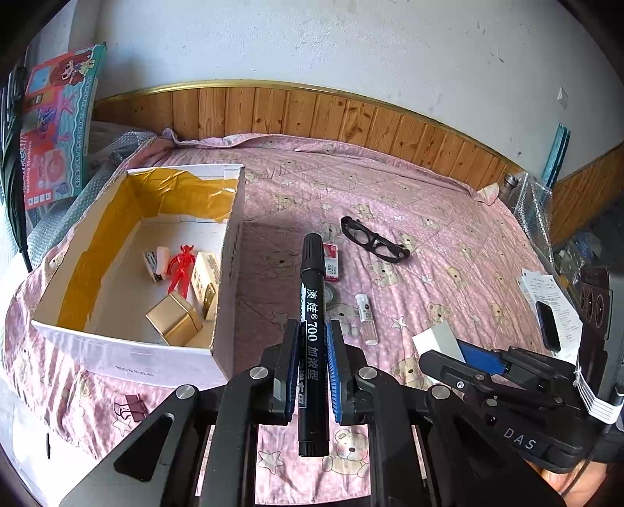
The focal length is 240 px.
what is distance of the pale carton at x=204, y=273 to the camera The pale carton at x=204, y=273 sits about 27.7 cm away.
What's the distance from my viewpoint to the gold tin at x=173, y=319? Looks like 23.2 cm.
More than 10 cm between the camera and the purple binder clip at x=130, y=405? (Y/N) Y
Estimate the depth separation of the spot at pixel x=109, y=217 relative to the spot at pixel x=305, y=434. Approximately 18.9 cm.
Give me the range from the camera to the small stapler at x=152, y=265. That's 30.6 cm.
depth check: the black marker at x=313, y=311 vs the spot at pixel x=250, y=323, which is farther The more distant is the spot at pixel x=250, y=323.
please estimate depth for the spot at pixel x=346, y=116 Its depth is about 63.6 cm.
